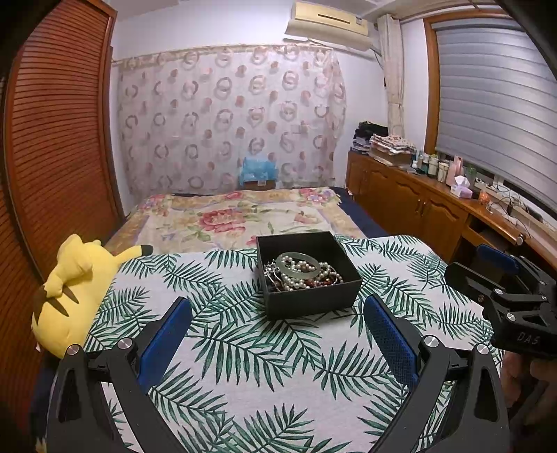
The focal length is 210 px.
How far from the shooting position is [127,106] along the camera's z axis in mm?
1406

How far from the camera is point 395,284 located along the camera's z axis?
331 millimetres

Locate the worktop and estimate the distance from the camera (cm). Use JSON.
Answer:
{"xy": [244, 348], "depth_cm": 23.5}

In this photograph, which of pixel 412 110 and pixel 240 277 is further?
pixel 412 110

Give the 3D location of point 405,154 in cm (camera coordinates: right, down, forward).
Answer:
(107.8, -70.3, 149.6)

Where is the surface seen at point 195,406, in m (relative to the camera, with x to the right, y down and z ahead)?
(-0.088, 0.180, 0.163)

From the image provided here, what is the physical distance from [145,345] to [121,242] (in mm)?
994

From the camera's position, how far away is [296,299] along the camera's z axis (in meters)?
0.255

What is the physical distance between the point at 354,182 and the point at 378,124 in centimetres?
70.6

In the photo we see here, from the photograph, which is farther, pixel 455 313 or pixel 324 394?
pixel 455 313

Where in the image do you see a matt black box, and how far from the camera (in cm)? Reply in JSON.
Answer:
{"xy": [308, 279], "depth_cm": 30.9}

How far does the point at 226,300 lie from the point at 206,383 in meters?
0.132

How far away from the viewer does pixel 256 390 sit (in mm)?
189

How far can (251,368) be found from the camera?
21.2 centimetres

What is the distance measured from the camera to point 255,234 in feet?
3.339

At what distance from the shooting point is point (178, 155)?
1.805 m

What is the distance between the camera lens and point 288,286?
0.295 m

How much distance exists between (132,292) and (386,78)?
2518 millimetres

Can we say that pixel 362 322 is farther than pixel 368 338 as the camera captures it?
Yes
